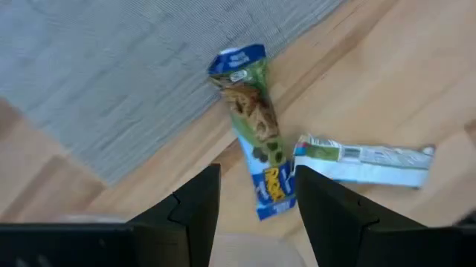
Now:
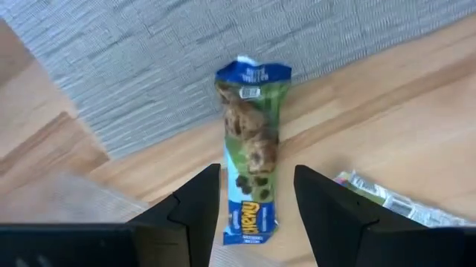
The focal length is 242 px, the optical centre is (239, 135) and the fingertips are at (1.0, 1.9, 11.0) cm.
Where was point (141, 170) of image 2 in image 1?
[137, 188]
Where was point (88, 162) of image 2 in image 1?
[86, 196]
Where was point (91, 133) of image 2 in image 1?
[85, 167]
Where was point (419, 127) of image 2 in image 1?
[342, 87]
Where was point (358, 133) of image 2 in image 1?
[302, 103]
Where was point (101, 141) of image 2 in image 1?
[95, 172]
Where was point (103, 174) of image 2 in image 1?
[103, 202]
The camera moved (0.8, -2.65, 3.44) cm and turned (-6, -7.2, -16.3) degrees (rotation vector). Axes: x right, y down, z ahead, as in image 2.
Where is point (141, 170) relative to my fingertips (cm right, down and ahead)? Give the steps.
In image 1: (137, 188)
Lens distortion: small
With the camera's turn undone = (137, 188) rotated by (6, 7.2, 16.3) degrees = (165, 136)
Parallax in y = 136 - 170 = -34 px
Pixels from centre = 136 - 135 = 1 px
Depth = (focal length * move down - pixels from centre * move ahead) / parallax = (242 * (-2.65) - 1 * 3.44) / (-34) = (-641.3 - 3.44) / (-34) = -644.74 / (-34) = 19.0 cm
Right of the camera = (x - centre x) * depth / focal length = (141 - 239) * 19.0 / 242 = -7.7 cm
Down from the camera = (y - centre y) * depth / focal length = (170 - 135) * 19.0 / 242 = 2.7 cm
Offset = (right, down, depth) - fingertips = (-7.7, 2.7, 19.0) - (1.0, 1.9, 11.0) = (-8.7, 0.8, 8.0) cm
Would closing now pinch that exact spot? no
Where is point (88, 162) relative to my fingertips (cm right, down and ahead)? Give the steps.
In image 1: (86, 196)
Lens distortion: small
With the camera's turn undone = (86, 196) rotated by (6, 7.2, 16.3) degrees = (120, 129)
Parallax in y = 129 - 162 = -33 px
Pixels from centre = 129 - 135 = -6 px
Depth = (focal length * move down - pixels from centre * move ahead) / parallax = (242 * (-2.65) - (-6) * 3.44) / (-33) = (-641.3 - (-20.64)) / (-33) = -620.66 / (-33) = 18.8 cm
Right of the camera: about -11.9 cm
Down from the camera: about 2.1 cm
Offset = (right, down, depth) - fingertips = (-11.9, 2.1, 18.8) - (1.0, 1.9, 11.0) = (-12.9, 0.2, 7.8) cm
Would closing now pinch that exact spot? no
